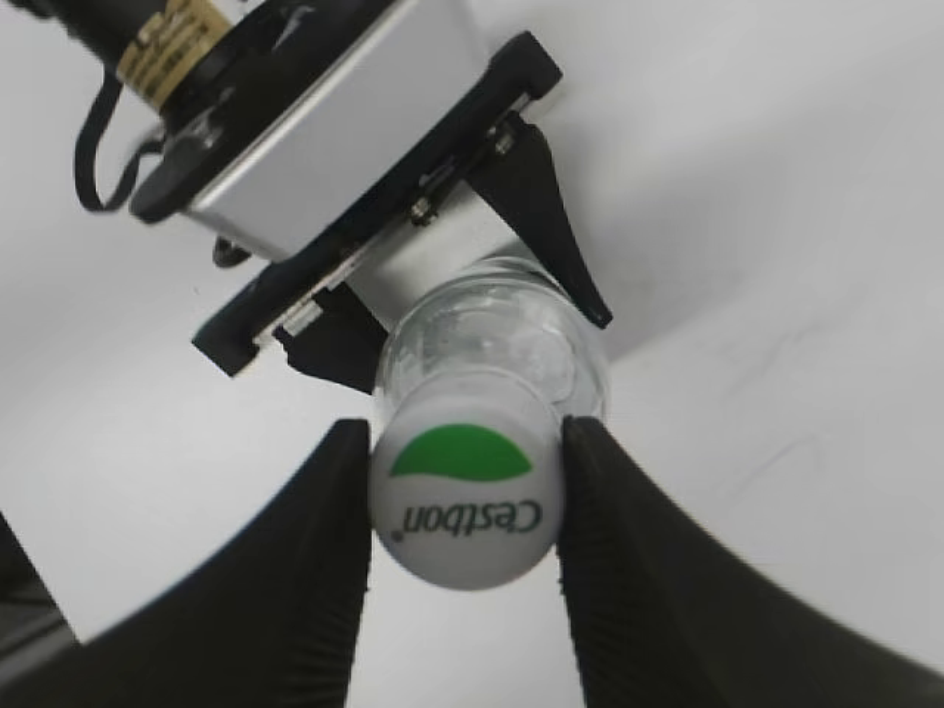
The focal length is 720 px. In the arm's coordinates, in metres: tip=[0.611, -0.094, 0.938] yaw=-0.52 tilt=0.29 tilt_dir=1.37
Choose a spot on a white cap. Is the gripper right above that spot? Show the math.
White cap: pixel (466, 472)
Going straight down, the gripper lands at: (468, 479)
Gap right in the picture ≈ 0.002 m
Gap up in the picture ≈ 0.007 m
Picture right, in the arm's axes = (cos(yaw), sin(yaw)) = (cos(-0.52), sin(-0.52)) = (0.868, -0.497)
Picture up, in the arm's axes = (-sin(yaw), cos(yaw)) = (0.497, 0.868)
Move = gap right × picture right + gap up × picture up = 0.002 × (0.868, -0.497) + 0.007 × (0.497, 0.868) = (0.005, 0.005) m
New position = tip + move = (0.611, -0.094) + (0.005, 0.005) = (0.616, -0.089) m
Distance to move = √(0.005² + 0.005²) = 0.007 m
Lined up (within 0.02 m)? 0.007 < 0.02, so yes
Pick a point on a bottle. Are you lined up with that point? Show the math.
Bottle: pixel (499, 350)
Going straight down, the gripper lands at: (468, 479)
Gap right in the picture ≈ 0.005 m
Gap up in the picture ≈ 0.016 m
Picture right, in the arm's axes = (cos(yaw), sin(yaw)) = (cos(-0.52), sin(-0.52)) = (0.868, -0.497)
Picture up, in the arm's axes = (-sin(yaw), cos(yaw)) = (0.497, 0.868)
Move = gap right × picture right + gap up × picture up = 0.005 × (0.868, -0.497) + 0.016 × (0.497, 0.868) = (0.012, 0.011) m
New position = tip + move = (0.611, -0.094) + (0.012, 0.011) = (0.623, -0.083) m
Distance to move = √(0.012² + 0.011²) = 0.016 m
Lined up (within 0.02 m)? 0.016 < 0.02, so yes
